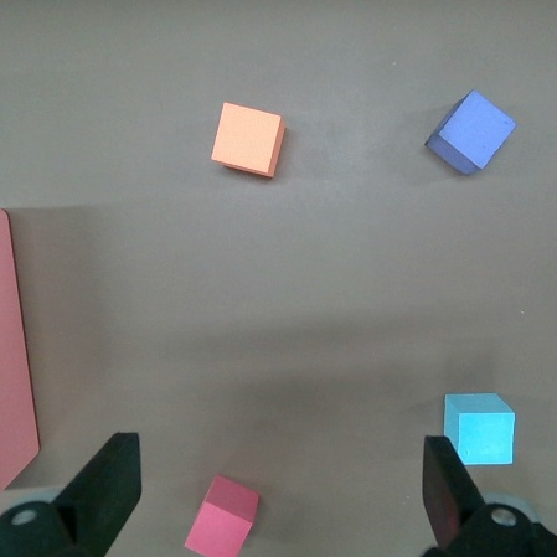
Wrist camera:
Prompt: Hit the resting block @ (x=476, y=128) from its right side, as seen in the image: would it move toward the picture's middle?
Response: Yes

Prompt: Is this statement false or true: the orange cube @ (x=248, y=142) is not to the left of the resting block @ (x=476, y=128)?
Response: False

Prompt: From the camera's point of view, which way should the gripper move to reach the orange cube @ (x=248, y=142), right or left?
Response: Left

